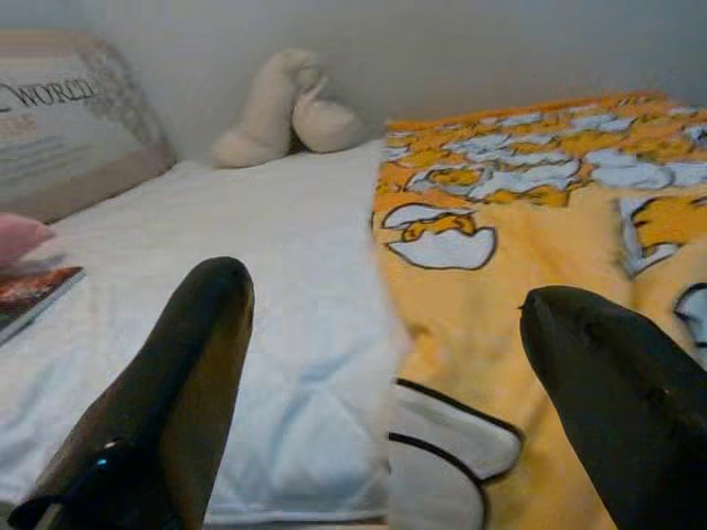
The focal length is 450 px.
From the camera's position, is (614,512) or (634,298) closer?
(614,512)

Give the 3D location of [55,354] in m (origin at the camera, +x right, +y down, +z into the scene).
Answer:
(-0.330, 0.103, 0.503)

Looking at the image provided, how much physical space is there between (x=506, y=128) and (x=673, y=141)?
414 millimetres

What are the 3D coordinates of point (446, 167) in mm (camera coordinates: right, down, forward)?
(192, -193, 907)

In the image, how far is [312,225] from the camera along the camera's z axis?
75.1cm

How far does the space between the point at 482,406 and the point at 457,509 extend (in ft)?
0.23

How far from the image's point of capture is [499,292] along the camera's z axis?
16.76 inches

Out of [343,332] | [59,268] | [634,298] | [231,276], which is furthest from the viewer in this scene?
[59,268]

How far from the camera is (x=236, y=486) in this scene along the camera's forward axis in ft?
1.20

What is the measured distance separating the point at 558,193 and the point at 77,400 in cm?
65.9

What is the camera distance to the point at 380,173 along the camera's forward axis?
947mm

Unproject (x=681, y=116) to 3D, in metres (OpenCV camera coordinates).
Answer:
(0.702, -0.313, 0.956)

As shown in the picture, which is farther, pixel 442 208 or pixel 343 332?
pixel 442 208

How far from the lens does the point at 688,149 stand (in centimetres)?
75.1

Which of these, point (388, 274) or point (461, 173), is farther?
point (461, 173)

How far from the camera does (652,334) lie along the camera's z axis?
7.4cm

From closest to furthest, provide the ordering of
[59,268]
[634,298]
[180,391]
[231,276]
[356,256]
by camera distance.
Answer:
[180,391] < [231,276] < [634,298] < [356,256] < [59,268]

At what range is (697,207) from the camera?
1.601 ft

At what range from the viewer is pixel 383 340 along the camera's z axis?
0.42 m

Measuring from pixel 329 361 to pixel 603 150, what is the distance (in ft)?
2.31

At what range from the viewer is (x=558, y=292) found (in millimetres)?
94

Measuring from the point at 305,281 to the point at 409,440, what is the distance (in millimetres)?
278

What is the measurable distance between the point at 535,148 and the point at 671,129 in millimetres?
250
